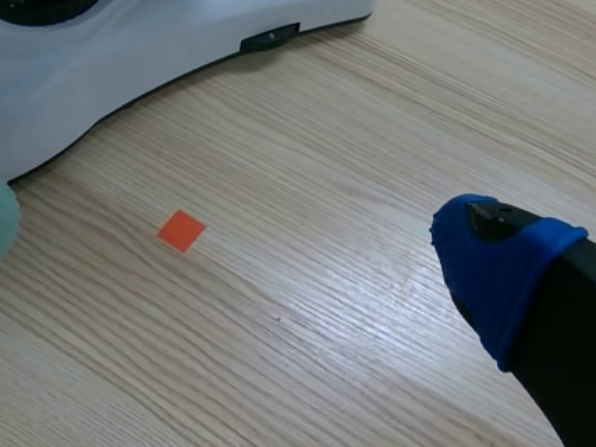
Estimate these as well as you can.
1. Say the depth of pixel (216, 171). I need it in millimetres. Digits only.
314
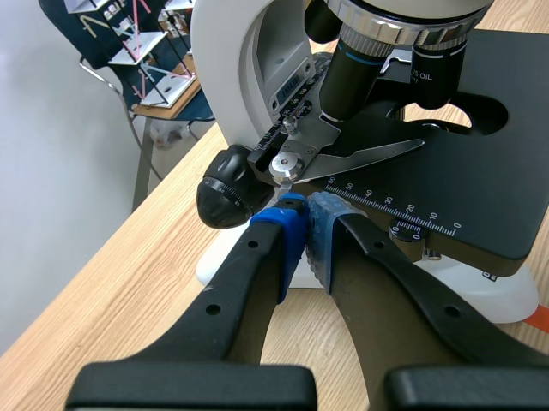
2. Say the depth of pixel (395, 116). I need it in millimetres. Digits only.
196
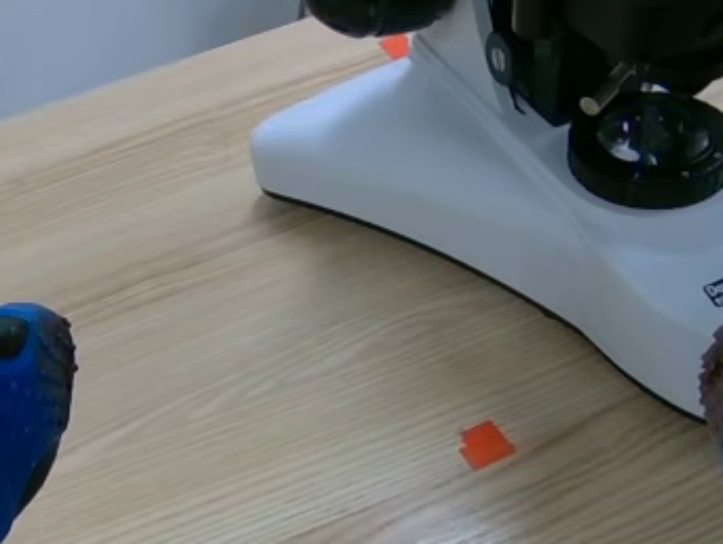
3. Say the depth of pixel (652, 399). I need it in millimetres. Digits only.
348
